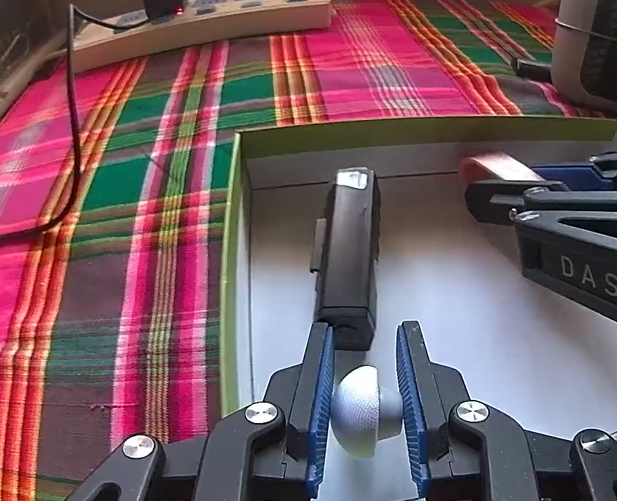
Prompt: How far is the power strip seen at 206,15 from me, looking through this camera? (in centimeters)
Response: Roughly 30.3 cm from the viewpoint.

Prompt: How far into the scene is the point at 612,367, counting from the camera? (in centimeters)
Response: Around 12.2 cm.

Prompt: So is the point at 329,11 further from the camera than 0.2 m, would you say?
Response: Yes.

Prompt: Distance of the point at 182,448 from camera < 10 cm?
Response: Yes.

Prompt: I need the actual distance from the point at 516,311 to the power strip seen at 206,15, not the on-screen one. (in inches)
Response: I'd say 13.0 in.

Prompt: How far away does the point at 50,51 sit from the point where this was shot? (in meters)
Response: It's 0.380 m away.

